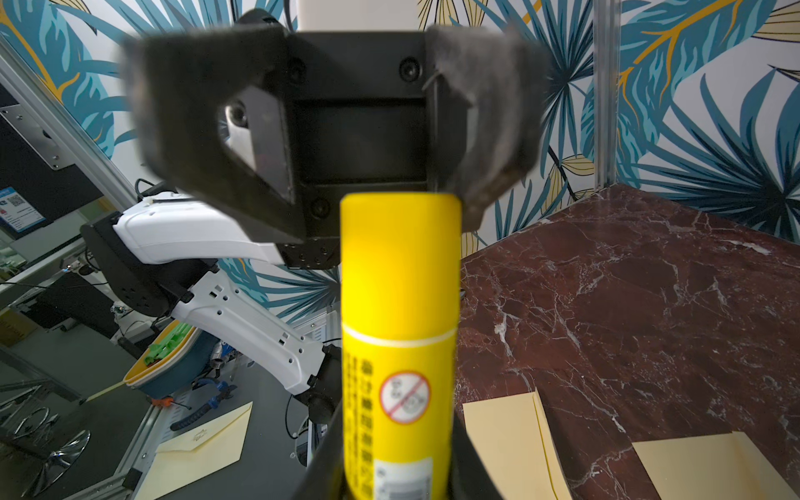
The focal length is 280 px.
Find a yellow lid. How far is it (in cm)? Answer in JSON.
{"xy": [401, 264], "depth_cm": 5.1}
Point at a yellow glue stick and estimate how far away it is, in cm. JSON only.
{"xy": [390, 377], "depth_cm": 5.4}
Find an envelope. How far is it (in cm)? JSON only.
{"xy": [206, 448], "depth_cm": 56.1}
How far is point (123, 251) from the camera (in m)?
0.279
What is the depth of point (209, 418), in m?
0.617
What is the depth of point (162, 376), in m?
0.660
